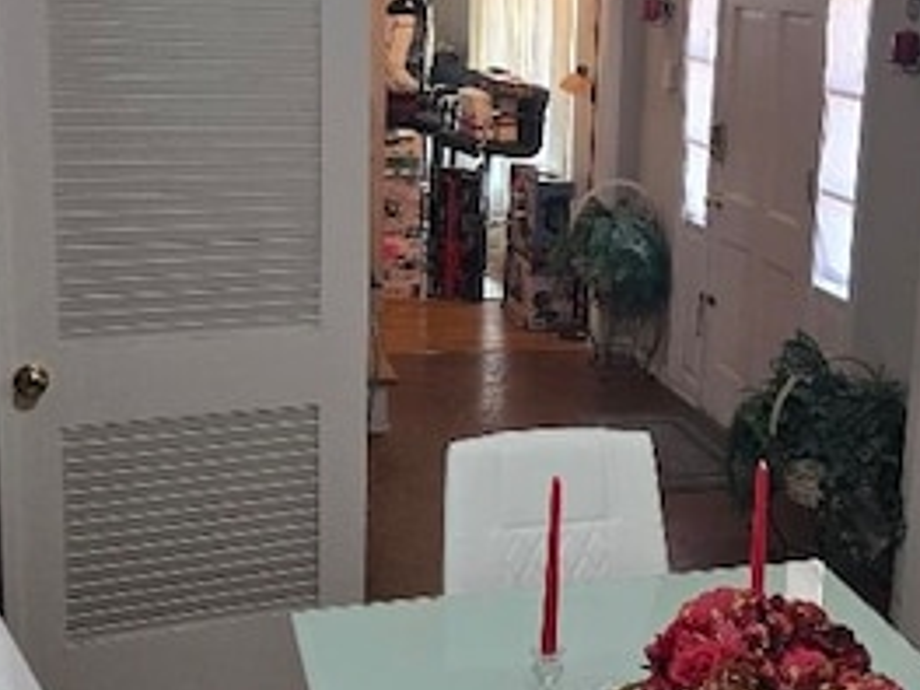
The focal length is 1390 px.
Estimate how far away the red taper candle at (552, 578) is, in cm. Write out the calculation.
Edges: (557, 474), (548, 660)
True size ~ 22.9 cm
Size in the image = sqrt((557 - 548)**2 + (660 - 474)**2) = 186 px
Depth = focal length * true size / size in the image = 1390 * 22.9 / 186 = 171.1 cm
